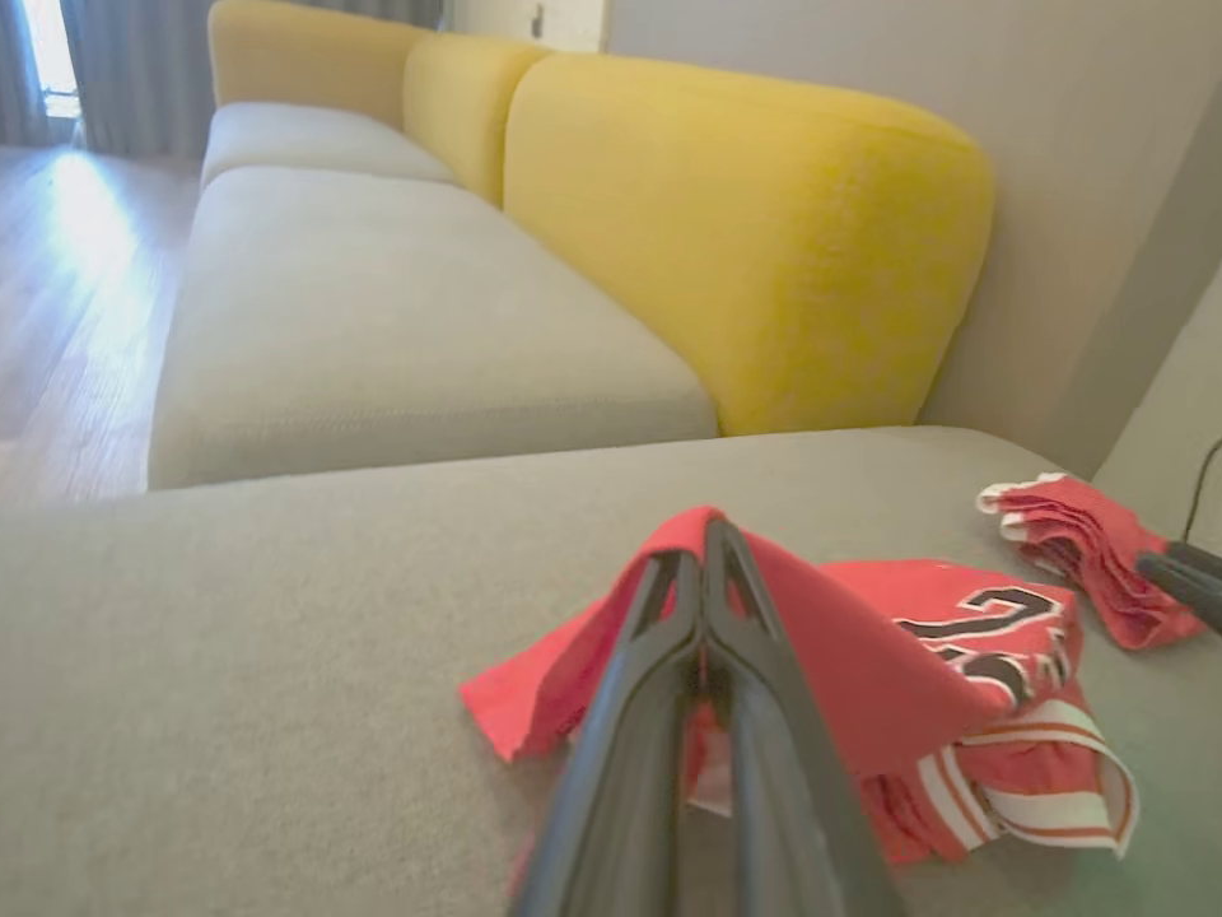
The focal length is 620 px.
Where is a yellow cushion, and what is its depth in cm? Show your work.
Pixel: (768, 205)
Edge pixels: (714, 400), (764, 78)
Size in pixels = sqrt((764 - 714)**2 + (400 - 78)**2) = 326 px
Real size ~ 40.7 cm
Distance = focal length * real size / size in pixels = 620 * 40.7 / 326 = 77.4 cm
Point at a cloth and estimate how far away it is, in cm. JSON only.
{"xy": [1080, 533], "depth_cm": 42.2}
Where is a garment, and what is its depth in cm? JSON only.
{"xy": [1022, 766], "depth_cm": 25.2}
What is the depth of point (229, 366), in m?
0.552
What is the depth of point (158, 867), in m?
0.199
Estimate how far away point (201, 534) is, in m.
0.338
